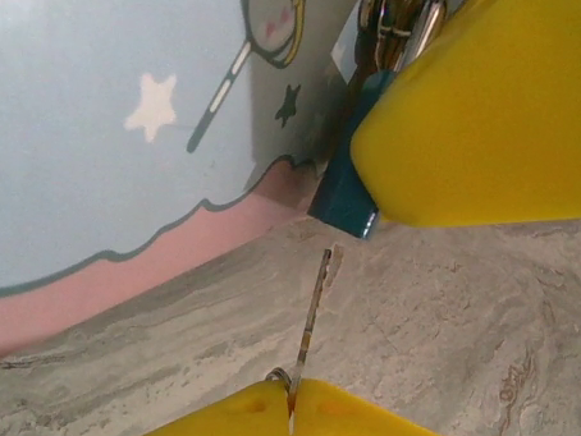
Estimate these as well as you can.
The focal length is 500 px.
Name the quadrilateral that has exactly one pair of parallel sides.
A trapezoid (or trapezium).
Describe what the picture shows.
Yellow gripper fingers hold a thin, rod-like item over a greyish marbled surface, near a dark teal object, a large yellow shape and a pale blue and pink panel decorated with stars.
point (x=443, y=381) further from lens than point (x=489, y=26)
Reply YES or NO.
YES.
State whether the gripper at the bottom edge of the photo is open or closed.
The gripper's yellow fingers are closed together.
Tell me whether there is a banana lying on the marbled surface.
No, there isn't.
